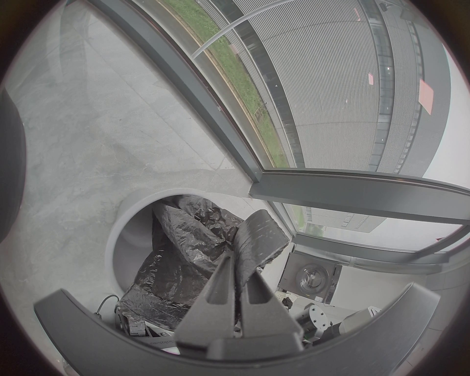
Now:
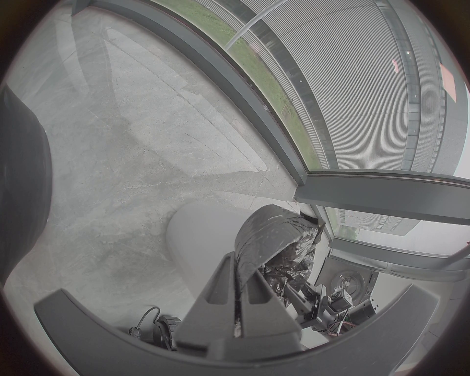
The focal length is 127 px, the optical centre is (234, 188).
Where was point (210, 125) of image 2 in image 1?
[163, 123]
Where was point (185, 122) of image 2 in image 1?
[140, 119]
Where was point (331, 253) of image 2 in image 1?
[295, 248]
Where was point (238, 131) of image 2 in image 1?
[191, 129]
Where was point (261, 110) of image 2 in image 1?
[215, 111]
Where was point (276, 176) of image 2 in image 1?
[229, 173]
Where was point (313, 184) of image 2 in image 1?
[267, 182]
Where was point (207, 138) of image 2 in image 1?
[159, 135]
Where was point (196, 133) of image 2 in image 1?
[149, 130]
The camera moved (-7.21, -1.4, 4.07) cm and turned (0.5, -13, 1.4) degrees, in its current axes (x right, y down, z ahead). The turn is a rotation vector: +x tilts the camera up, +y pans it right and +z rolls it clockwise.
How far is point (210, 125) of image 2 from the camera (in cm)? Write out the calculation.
Same point in image 1: (163, 123)
Lens distortion: too large to triangulate
Depth by eye ≈ 32.6 cm
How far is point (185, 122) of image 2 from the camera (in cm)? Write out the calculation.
Same point in image 1: (140, 119)
Lens distortion: too large to triangulate
Depth by eye ≈ 28.5 cm
